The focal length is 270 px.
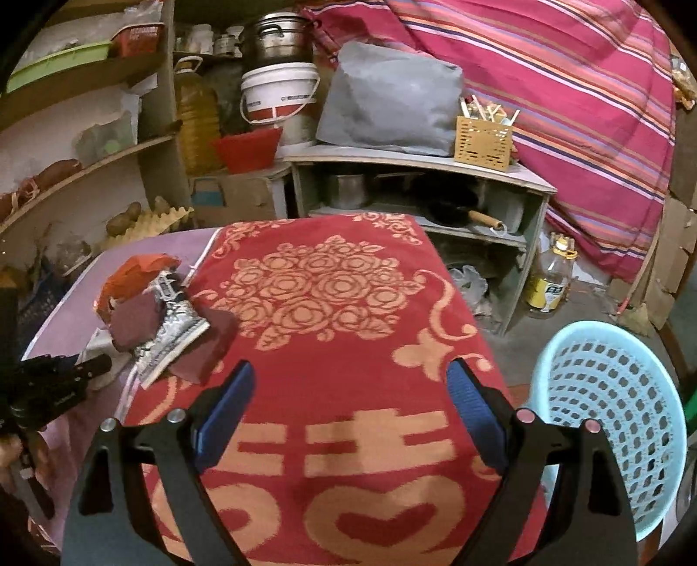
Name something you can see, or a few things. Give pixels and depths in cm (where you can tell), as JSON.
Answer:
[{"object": "oil bottle", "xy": [551, 279], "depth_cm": 81.9}, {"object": "red bowl", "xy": [246, 148], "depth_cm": 68.0}, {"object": "white bucket", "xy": [279, 96], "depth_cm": 73.8}, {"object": "low cabinet", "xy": [418, 174]}, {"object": "light blue perforated basket", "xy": [610, 414]}, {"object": "red cloth", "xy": [331, 305], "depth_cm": 27.5}]

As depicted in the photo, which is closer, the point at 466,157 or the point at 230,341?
the point at 230,341

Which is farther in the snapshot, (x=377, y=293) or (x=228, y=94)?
(x=228, y=94)

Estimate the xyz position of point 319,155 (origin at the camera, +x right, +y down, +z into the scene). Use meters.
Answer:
(-0.086, -0.366, 0.688)

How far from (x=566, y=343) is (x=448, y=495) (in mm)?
186

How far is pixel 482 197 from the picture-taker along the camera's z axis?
30.22 inches

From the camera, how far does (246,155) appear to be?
69.4cm

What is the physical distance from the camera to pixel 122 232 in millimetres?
626

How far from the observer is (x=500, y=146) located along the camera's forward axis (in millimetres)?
542

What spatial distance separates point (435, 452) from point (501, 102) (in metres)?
1.05

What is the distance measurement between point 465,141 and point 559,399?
2.040 ft

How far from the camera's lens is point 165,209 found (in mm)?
712

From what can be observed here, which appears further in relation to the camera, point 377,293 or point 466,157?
point 466,157

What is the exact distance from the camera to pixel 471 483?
12.5 cm

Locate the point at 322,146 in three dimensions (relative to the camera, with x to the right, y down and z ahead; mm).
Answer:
(-92, -472, 821)

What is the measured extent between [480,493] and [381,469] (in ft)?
0.23

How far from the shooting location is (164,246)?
398mm

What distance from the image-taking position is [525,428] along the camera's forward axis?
61 mm
